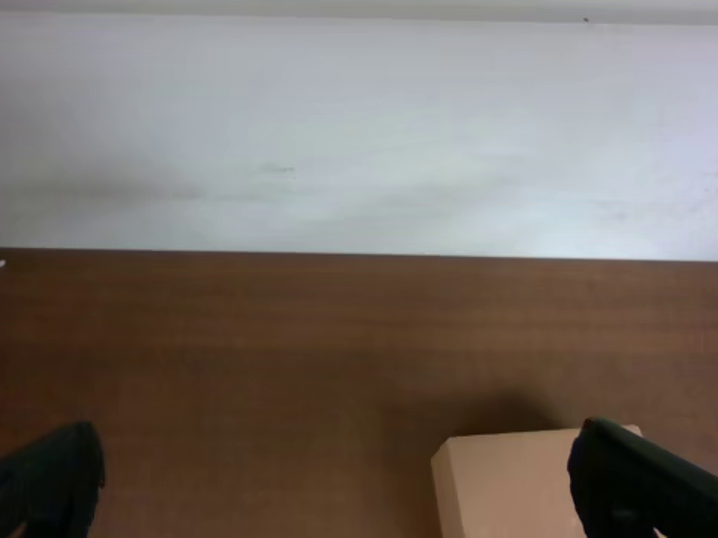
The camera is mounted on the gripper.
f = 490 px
**How far off is point <281, 21> from whoever took this picture?**
Around 16.9 in

**Calculate the distance from point <281, 21> to point <494, 145>.**
Around 10.4 in

**When you look at this photo, can you tell me which of the two, point <80, 144> or point <591, 69>, is positioned farther away from the camera that took it?**
Point <80, 144>

**Point <225, 38> — depth?**
Around 17.3 in

**What depth does the camera see point <211, 453> at?**
Around 21.9 in

**Give the 3D distance separating point <127, 120> and point <80, 144>.**
Around 3.0 in

**Report the depth value at point <494, 145>.**
Around 21.6 in

**Measure point <591, 69> to point <211, 453>, straight line.**
Around 22.6 in

